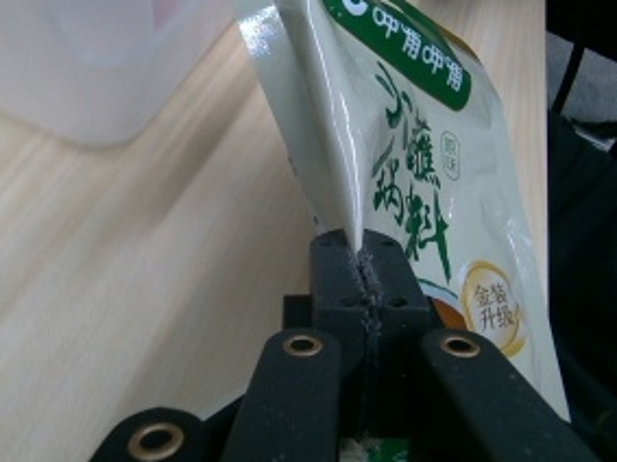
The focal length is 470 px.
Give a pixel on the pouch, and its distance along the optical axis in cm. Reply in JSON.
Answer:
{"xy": [415, 164], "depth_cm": 13.8}

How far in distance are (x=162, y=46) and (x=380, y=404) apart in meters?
0.146

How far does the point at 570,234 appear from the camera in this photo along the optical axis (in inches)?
13.12

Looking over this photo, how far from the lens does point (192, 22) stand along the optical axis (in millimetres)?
199

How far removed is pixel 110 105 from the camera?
0.181 metres

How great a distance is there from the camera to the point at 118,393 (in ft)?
0.480

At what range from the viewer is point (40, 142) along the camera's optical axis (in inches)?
7.43

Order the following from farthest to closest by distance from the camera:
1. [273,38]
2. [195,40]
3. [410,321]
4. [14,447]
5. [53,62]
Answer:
[195,40] > [53,62] > [14,447] > [273,38] > [410,321]

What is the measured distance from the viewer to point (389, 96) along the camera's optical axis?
0.132 m

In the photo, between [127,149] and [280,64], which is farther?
[127,149]

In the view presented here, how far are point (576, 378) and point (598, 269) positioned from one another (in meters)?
0.076

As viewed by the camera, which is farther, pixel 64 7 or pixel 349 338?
pixel 64 7

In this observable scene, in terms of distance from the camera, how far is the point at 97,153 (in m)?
0.192

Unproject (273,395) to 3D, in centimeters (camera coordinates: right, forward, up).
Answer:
(-0.4, 6.0, -2.1)

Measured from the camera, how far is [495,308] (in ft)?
0.448

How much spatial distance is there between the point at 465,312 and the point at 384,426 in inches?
2.43

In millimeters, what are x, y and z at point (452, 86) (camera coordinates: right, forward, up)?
(49, 162, 49)

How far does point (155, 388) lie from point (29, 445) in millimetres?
37
